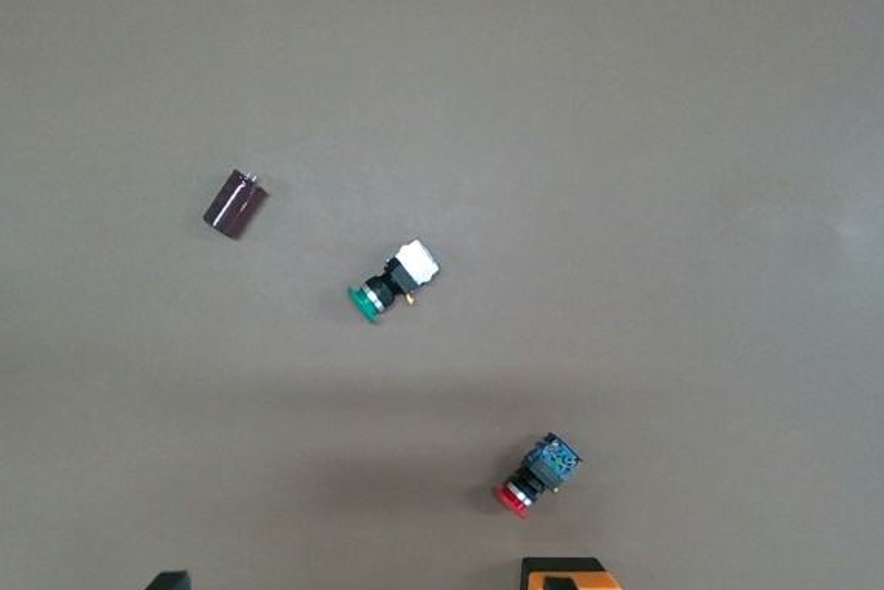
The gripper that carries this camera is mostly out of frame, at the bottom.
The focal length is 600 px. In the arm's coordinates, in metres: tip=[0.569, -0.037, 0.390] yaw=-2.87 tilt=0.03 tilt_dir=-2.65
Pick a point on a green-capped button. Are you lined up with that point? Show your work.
Green-capped button: pixel (389, 283)
Going straight down, the gripper lands at: (382, 390)
Error right in the picture ≈ 0.008 m
Error up in the picture ≈ 0.096 m
Picture right, in the arm's axes = (cos(yaw), sin(yaw)) = (cos(-2.87), sin(-2.87)) = (-0.963, -0.268)
Picture up, in the arm's axes = (-sin(yaw), cos(yaw)) = (0.268, -0.963)
Move = error right × picture right + error up × picture up = 0.008 × (-0.963, -0.268) + 0.096 × (0.268, -0.963) = (0.018, -0.095) m
Goal = tip + move = (0.569, -0.037) + (0.018, -0.095) = (0.587, -0.132) m
Length of the move = √(0.018² + (-0.095)²) = 0.097 m
Lined up (within 0.02 m)? 0.097 ≥ 0.02, so no
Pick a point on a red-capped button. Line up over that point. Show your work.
Red-capped button: pixel (539, 476)
Going straight down, the gripper lands at: (382, 390)
Error right in the picture ≈ 0.142 m
Error up in the picture ≈ -0.079 m
Picture right, in the arm's axes = (cos(yaw), sin(yaw)) = (cos(-2.87), sin(-2.87)) = (-0.963, -0.268)
Picture up, in the arm's axes = (-sin(yaw), cos(yaw)) = (0.268, -0.963)
Move = error right × picture right + error up × picture up = 0.142 × (-0.963, -0.268) + (-0.079) × (0.268, -0.963) = (-0.158, 0.038) m
Goal = tip + move = (0.569, -0.037) + (-0.158, 0.038) = (0.411, 0.001) m
Length of the move = √((-0.158)² + 0.038²) = 0.163 m
Lined up before the move (within 0.02 m)? 0.163 ≥ 0.02, so no
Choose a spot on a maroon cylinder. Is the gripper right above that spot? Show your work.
Maroon cylinder: pixel (239, 204)
Going straight down, the gripper lands at: (382, 390)
Error right in the picture ≈ -0.118 m
Error up in the picture ≈ 0.164 m
Picture right, in the arm's axes = (cos(yaw), sin(yaw)) = (cos(-2.87), sin(-2.87)) = (-0.963, -0.268)
Picture up, in the arm's axes = (-sin(yaw), cos(yaw)) = (0.268, -0.963)
Move = error right × picture right + error up × picture up = -0.118 × (-0.963, -0.268) + 0.164 × (0.268, -0.963) = (0.158, -0.126) m
Goal = tip + move = (0.569, -0.037) + (0.158, -0.126) = (0.727, -0.163) m
Length of the move = √(0.158² + (-0.126)²) = 0.202 m
Lined up (within 0.02 m)? 0.202 ≥ 0.02, so no
